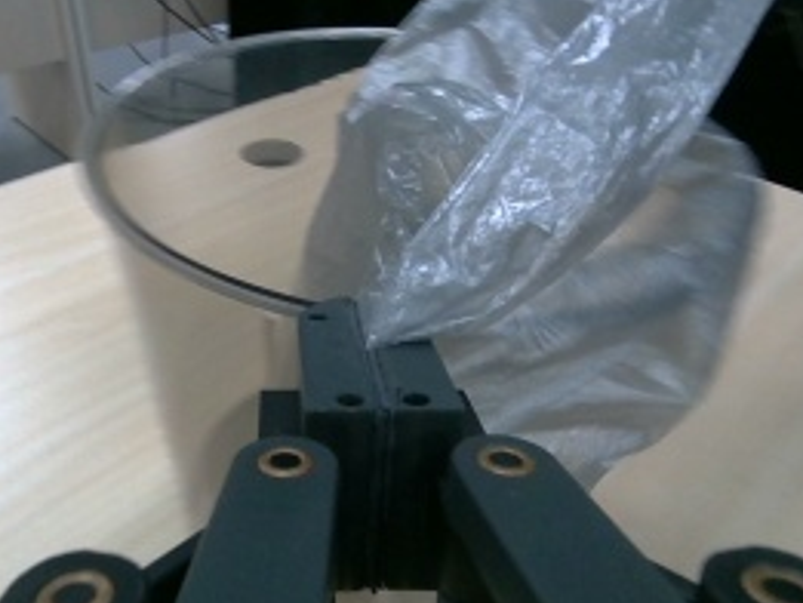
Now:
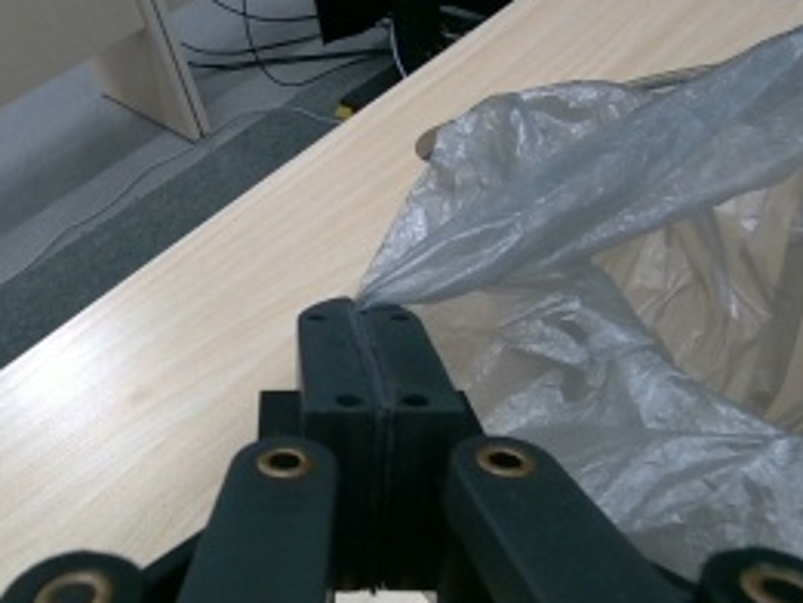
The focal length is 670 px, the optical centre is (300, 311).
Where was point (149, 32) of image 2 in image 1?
[68, 63]
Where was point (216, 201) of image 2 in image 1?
hidden
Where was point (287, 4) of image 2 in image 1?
[210, 78]
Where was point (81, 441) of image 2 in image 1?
out of view
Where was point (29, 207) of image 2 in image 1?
out of view
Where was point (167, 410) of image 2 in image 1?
out of view
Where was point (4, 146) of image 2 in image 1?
out of view
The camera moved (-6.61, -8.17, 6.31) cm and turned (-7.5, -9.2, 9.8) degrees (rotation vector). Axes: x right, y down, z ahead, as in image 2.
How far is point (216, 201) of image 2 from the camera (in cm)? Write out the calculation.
In image 1: hidden, so can't triangulate
Estimated depth ≈ 157.6 cm
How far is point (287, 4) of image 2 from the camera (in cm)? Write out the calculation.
In image 1: (210, 78)
Lens distortion: small
Without the rotation = (210, 78) rotated by (7.5, 9.2, -9.8) degrees = (268, -11)
Parallax in x = 268 - 287 = -19 px
Pixels from centre = 268 - 300 = -32 px
Depth = (focal length * move right - pixels from centre * move ahead) / parallax = (670 * (-6.61) - (-32) * 6.31) / (-19) = (-4428.7 - (-201.92)) / (-19) = -4226.78 / (-19) = 222.5 cm
